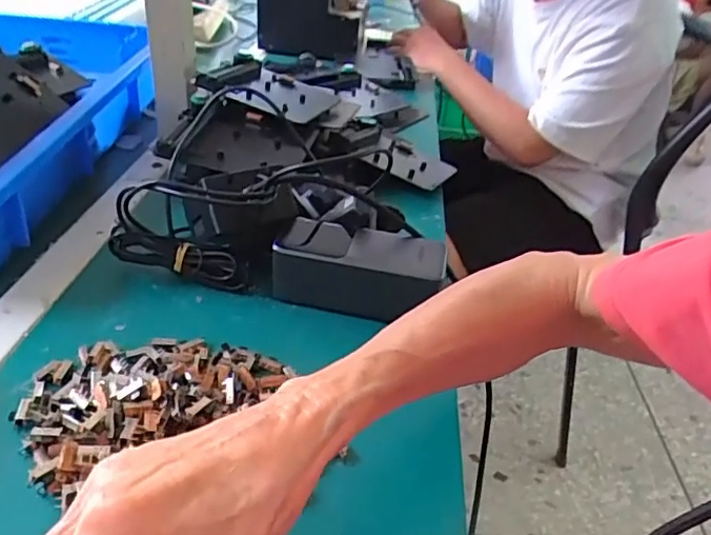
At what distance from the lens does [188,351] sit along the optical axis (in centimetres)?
38.9

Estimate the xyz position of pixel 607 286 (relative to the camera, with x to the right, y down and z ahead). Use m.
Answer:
(0.136, 0.011, 0.316)

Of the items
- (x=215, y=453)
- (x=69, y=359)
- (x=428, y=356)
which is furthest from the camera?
(x=69, y=359)

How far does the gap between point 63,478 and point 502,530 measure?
1.038 meters

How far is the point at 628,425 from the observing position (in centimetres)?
143.6

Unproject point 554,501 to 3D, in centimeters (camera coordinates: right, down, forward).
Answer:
(41.7, 49.0, 122.0)

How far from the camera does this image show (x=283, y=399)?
0.243m

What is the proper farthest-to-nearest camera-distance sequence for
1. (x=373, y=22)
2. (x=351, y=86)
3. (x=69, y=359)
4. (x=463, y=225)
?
(x=373, y=22) → (x=463, y=225) → (x=351, y=86) → (x=69, y=359)

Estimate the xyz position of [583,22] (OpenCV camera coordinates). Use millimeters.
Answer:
(354, -380, 905)

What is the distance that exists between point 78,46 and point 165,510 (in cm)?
87.6

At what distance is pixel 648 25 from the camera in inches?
33.96

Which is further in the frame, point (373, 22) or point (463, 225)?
point (373, 22)

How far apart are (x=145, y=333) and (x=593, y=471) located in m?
1.199

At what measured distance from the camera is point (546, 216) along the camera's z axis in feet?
3.620

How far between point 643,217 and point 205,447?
3.138ft

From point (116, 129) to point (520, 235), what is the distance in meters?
0.731

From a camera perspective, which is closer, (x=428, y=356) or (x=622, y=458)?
(x=428, y=356)

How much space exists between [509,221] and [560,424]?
0.534 m

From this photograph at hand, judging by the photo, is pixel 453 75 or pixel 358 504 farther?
pixel 453 75

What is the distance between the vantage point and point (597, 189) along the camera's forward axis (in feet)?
3.400

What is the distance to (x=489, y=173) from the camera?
3.888ft

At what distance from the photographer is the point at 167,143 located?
1.776ft

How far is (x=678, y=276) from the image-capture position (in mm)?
281
